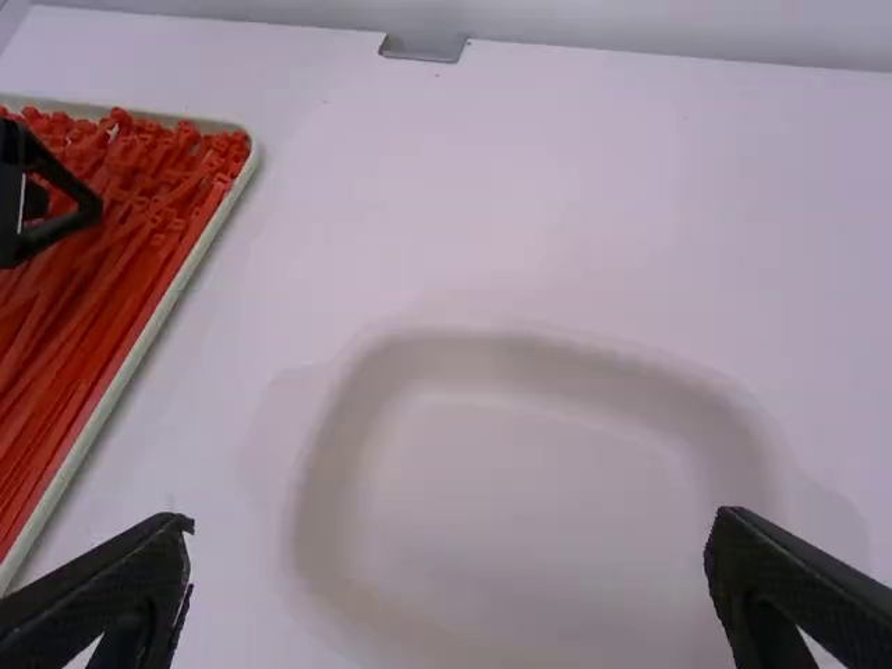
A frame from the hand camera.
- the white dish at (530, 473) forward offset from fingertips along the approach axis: 13cm.
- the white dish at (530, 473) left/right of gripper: Right.
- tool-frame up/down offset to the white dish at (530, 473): Down: 9cm.
